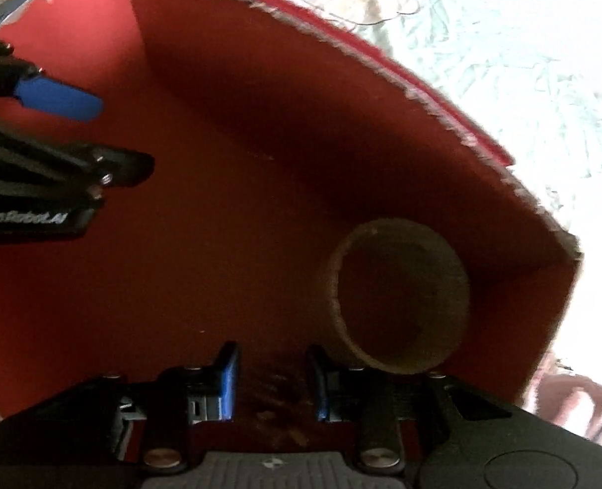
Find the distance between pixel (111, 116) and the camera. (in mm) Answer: The camera is 196 mm from pixel (111, 116).
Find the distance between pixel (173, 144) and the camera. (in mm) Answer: The camera is 198 mm from pixel (173, 144).
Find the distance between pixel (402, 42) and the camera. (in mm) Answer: The camera is 256 mm from pixel (402, 42).
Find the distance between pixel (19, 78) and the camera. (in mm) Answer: The camera is 109 mm from pixel (19, 78).
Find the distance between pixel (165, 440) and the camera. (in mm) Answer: The camera is 58 mm from pixel (165, 440).
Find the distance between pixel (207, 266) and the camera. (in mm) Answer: The camera is 185 mm from pixel (207, 266).
